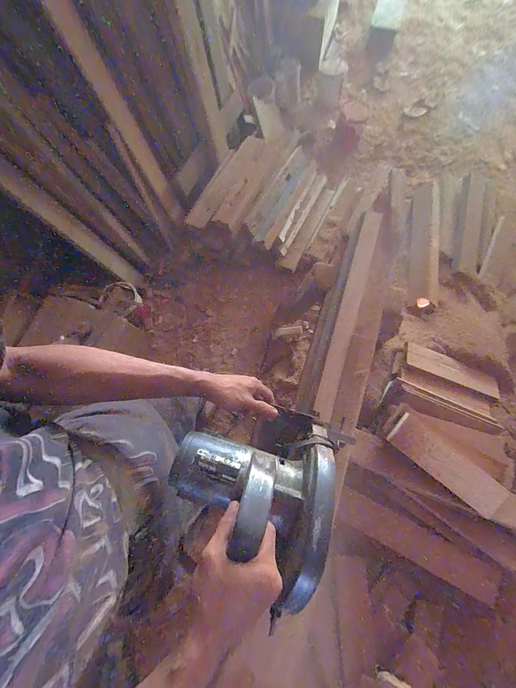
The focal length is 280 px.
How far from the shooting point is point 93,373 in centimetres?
36.1

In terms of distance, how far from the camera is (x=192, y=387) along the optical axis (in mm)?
418

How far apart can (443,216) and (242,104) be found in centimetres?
154.4

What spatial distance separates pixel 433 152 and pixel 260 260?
1.70 m

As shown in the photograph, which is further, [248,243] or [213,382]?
[248,243]

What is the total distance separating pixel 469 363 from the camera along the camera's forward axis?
118.7 cm

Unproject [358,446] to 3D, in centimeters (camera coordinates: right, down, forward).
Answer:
(36.1, 37.1, 99.2)

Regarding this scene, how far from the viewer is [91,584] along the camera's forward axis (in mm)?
268

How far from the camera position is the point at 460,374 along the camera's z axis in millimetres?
1182

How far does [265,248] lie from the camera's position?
1.54 metres

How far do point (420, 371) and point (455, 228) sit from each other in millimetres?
1040

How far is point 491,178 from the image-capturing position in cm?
197.2

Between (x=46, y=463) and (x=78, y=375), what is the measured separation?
10.7 cm

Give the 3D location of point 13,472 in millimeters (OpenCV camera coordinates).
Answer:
(-212, 112, 239)

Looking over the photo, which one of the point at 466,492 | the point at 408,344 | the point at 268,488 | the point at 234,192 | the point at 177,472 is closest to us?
the point at 268,488

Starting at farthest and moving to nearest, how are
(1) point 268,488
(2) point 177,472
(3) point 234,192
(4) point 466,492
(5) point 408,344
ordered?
(3) point 234,192 > (5) point 408,344 > (4) point 466,492 > (2) point 177,472 > (1) point 268,488

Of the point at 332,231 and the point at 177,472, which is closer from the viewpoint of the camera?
the point at 177,472

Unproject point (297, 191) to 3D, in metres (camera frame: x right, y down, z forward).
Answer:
(0.242, -0.940, 1.700)

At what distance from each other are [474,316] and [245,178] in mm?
1457

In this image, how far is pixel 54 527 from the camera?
0.25 meters

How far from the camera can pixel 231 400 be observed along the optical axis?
1.436 feet

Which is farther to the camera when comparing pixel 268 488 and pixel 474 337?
pixel 474 337

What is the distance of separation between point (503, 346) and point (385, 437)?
2.724 feet
